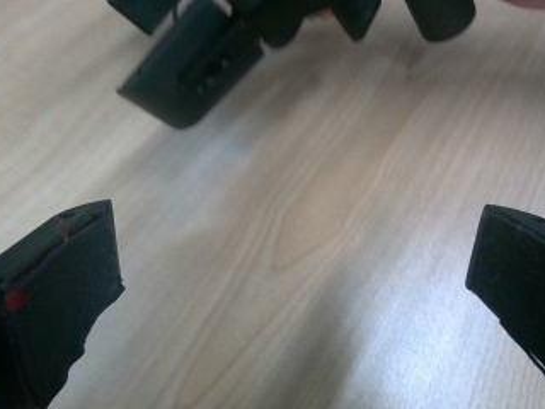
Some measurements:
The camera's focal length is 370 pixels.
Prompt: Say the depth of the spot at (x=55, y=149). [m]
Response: About 0.163 m from the camera.

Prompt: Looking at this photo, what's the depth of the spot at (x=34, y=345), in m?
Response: 0.060 m or so.

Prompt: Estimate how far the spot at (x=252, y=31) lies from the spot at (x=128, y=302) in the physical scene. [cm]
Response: Estimated: 10.2 cm.

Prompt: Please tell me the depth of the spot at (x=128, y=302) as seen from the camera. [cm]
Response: Estimated at 13.5 cm.

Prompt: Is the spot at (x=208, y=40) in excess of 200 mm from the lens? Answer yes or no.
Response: no

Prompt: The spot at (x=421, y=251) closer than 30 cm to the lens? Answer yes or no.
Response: yes

